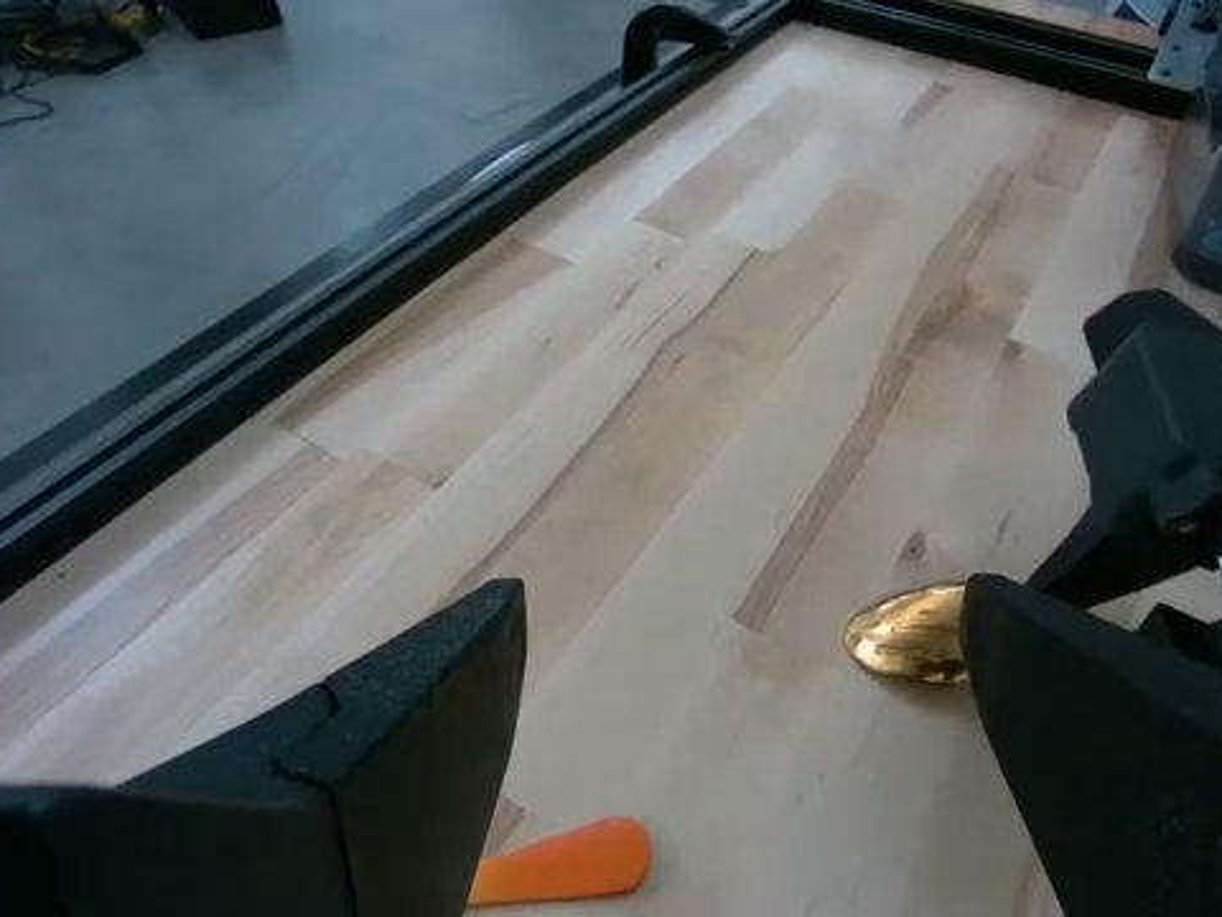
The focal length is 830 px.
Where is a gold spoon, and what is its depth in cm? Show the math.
Location: (905, 627)
Edge pixels: (906, 594), (906, 678)
Size in pixels = 678 − 594 = 84 px
Actual size ≈ 3.0 cm
Depth = focal length × actual size / size in pixels = 830 × 3.0 / 84 = 29.6 cm
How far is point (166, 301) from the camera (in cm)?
188.9
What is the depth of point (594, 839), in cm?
25.2
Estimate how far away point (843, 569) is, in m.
0.326
